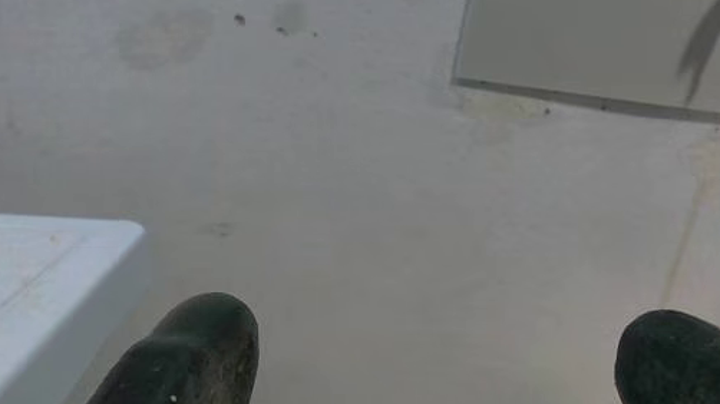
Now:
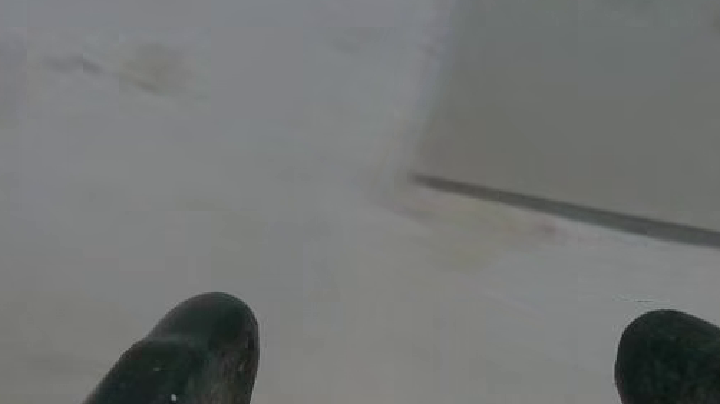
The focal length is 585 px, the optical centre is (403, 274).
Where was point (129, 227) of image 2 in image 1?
[231, 135]
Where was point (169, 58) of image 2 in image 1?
[251, 15]
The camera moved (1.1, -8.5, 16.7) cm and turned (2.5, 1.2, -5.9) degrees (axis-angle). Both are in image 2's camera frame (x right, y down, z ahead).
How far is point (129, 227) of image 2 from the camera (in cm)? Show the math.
Match in image 1: (231, 135)
Lens distortion: small
Corrected for the turn = (231, 135) rotated by (-2.5, -1.2, 5.9) degrees = (233, 143)
Parallax in x = 233 − 129 = 104 px
Pixels from centre = 233 − 403 = -170 px
Depth = (focal length × move right − pixels from centre × move ahead) ÷ parallax = (585 × 1.1 − (-170) × 16.7) ÷ 104 = (643.5 − (-2839)) ÷ 104 = 3482.5 ÷ 104 = 33.5 cm
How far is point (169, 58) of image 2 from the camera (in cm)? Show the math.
Match in image 1: (251, 15)
Lens distortion: small
Corrected for the turn = (251, 15) rotated by (-2.5, -1.2, 5.9) degrees = (267, 29)
Parallax in x = 267 − 169 = 98 px
Pixels from centre = 267 − 403 = -136 px
Depth = (focal length × move right − pixels from centre × move ahead) ÷ parallax = (585 × 1.1 − (-136) × 16.7) ÷ 98 = (643.5 − (-2271.2)) ÷ 98 = 2914.7 ÷ 98 = 29.7 cm
